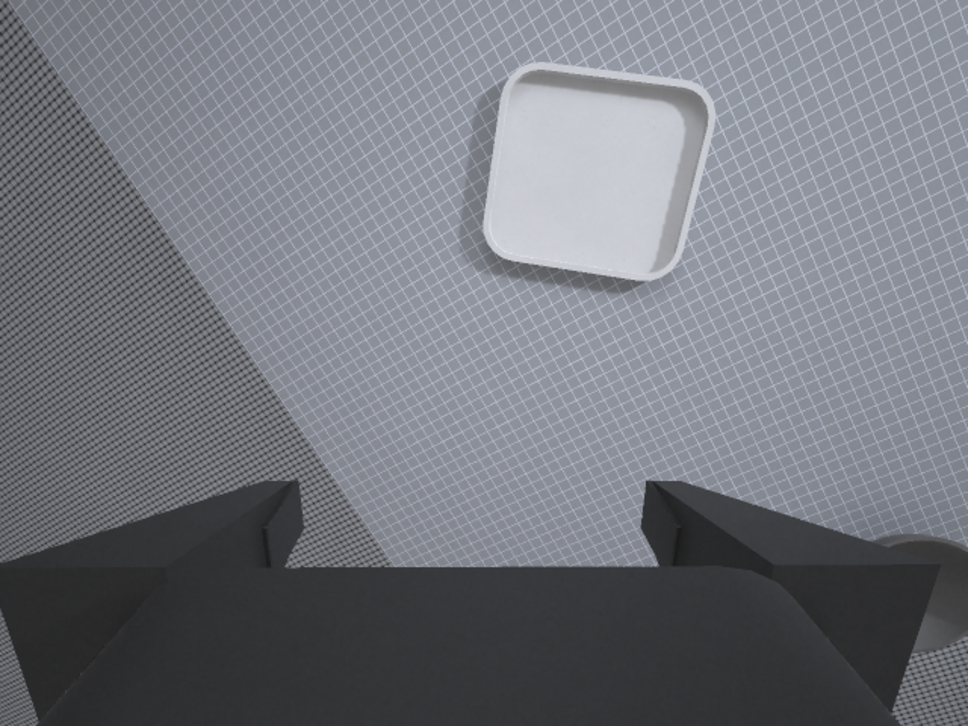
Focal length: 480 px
Counting only the direction the gripper points, the tray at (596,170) is ahead of the jaw tips by 232 mm.
Relative to the jaws and in their own frame, point (263,127) is 146 mm left, 130 mm up and 266 mm forward.
In the plane perpendicular to the gripper's axis, the tool must move to align with the tray by 81 mm right and 100 mm up.
Getting the TCP in line with point (841,230) takes 237 mm right and 62 mm up.
